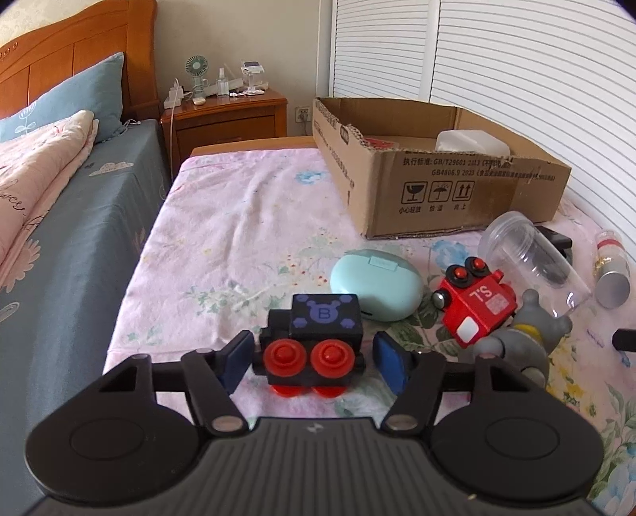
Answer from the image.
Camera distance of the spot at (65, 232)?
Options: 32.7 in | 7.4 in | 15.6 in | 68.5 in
15.6 in
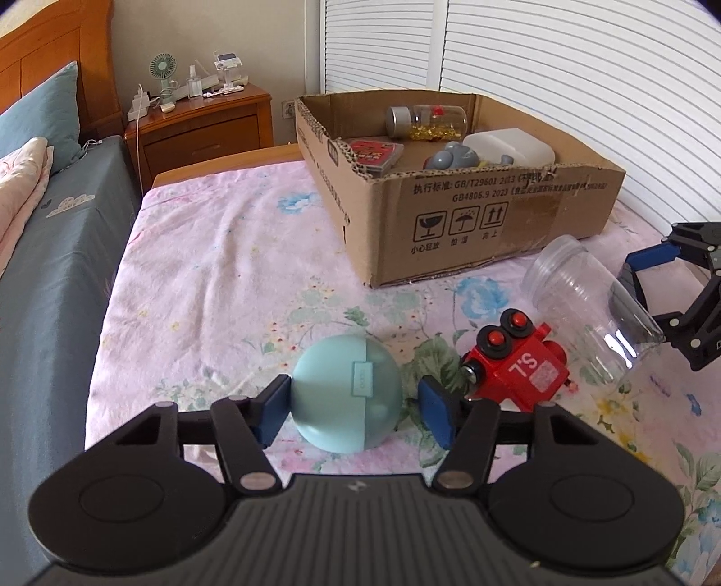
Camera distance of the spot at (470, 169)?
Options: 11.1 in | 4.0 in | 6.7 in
6.7 in
